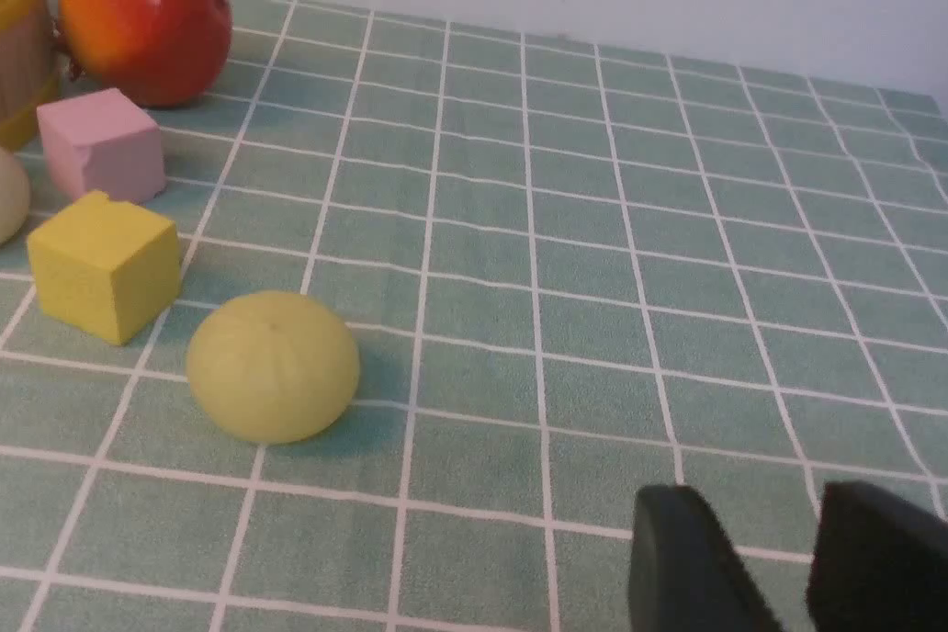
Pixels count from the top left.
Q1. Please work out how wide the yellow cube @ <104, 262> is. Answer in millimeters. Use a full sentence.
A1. Measured across, the yellow cube @ <104, 262> comes to 54 millimeters.

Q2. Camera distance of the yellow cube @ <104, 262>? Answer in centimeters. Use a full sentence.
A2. From where the picture was taken, the yellow cube @ <104, 262> is about 27.8 centimeters away.

